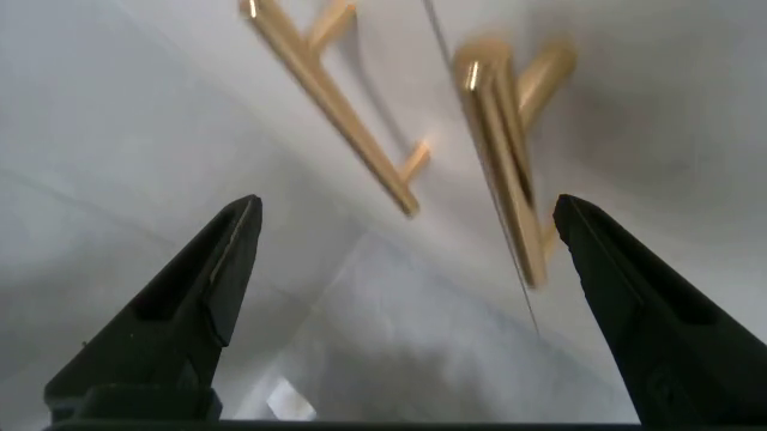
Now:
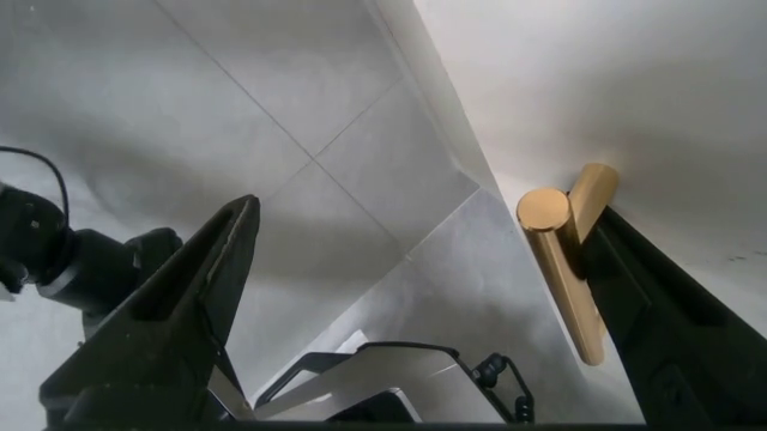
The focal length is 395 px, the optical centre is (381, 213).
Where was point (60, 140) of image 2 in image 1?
out of view
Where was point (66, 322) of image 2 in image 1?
out of view
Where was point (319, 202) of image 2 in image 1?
hidden
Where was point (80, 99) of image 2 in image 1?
out of view
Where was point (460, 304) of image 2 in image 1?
[373, 354]
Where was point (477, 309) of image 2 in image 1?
[390, 356]
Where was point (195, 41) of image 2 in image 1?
out of view
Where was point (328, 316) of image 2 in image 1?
[242, 392]
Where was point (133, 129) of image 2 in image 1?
out of view
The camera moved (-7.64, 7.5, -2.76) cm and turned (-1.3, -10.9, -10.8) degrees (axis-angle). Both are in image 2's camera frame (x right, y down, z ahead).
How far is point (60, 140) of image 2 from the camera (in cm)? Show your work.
Same point in image 1: out of view, so can't triangulate
Depth by eye ~ 49.0 cm
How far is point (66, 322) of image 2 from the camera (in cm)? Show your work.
Same point in image 1: out of view, so can't triangulate
Depth by eye ~ 64.2 cm
